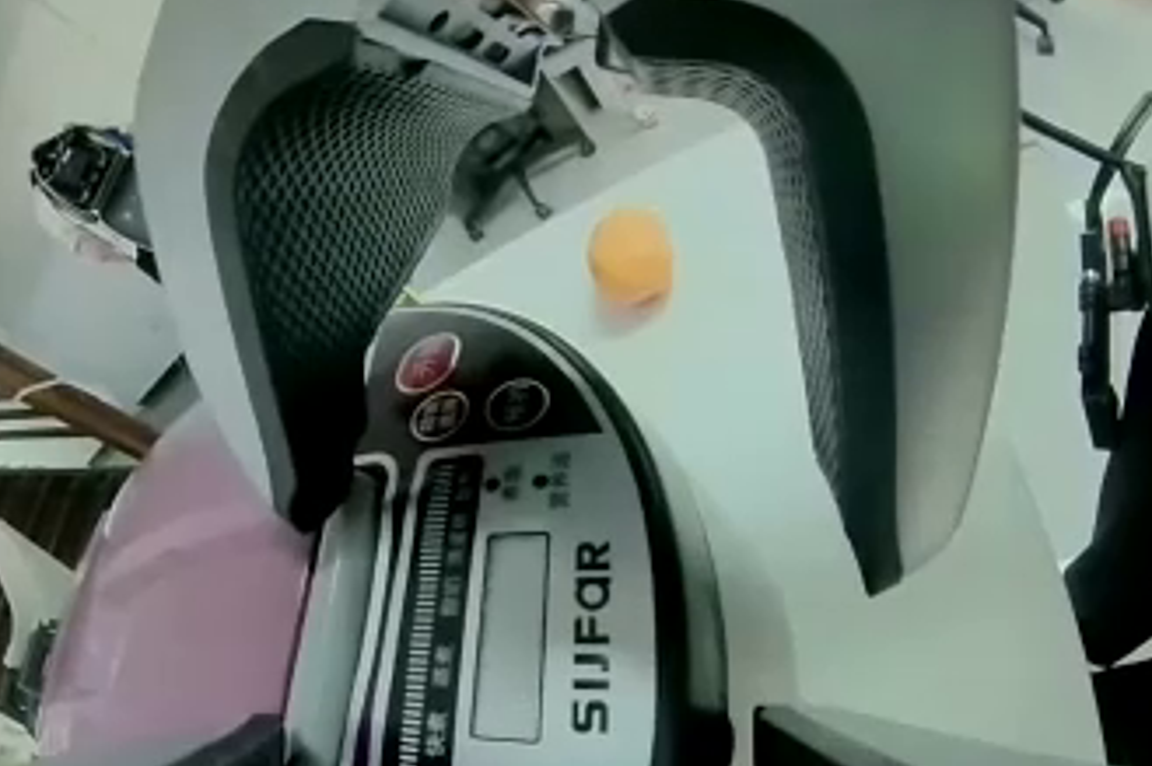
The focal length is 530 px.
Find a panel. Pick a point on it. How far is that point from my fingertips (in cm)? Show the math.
Where the fingertips would meet: pixel (548, 703), depth ≈ 11.0 cm
Panel: pixel (505, 669), depth ≈ 9.2 cm
Ahead = object depth - fingertip depth = 9.2 - 11.0 = -1.8 cm
Right of the fingertips ≈ -0.9 cm
Down from the fingertips ≈ -1.5 cm
Straight-line distance = √(ahead² + right² + down²) = √((-1.8)² + (-0.9)² + (-1.5)²) = 2.5 cm
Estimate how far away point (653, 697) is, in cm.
8.3
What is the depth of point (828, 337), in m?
0.078
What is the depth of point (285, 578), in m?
0.118
